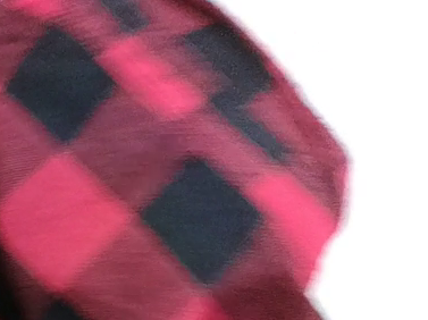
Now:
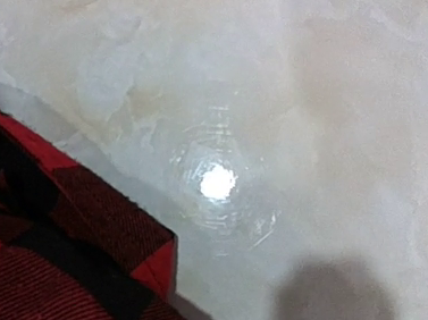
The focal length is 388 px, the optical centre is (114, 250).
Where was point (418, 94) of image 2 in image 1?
out of view
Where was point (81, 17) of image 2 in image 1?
out of view
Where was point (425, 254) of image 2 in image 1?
out of view
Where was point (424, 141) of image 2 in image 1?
out of view
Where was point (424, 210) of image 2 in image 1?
out of view
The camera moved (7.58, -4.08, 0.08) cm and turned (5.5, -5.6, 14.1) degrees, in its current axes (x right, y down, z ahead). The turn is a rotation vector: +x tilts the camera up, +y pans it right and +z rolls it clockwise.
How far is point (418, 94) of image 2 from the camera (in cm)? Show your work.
In image 1: out of view, so can't triangulate
Estimated depth ≈ 9.2 cm
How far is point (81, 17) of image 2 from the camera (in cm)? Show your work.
In image 1: out of view, so can't triangulate
Estimated depth ≈ 13.9 cm
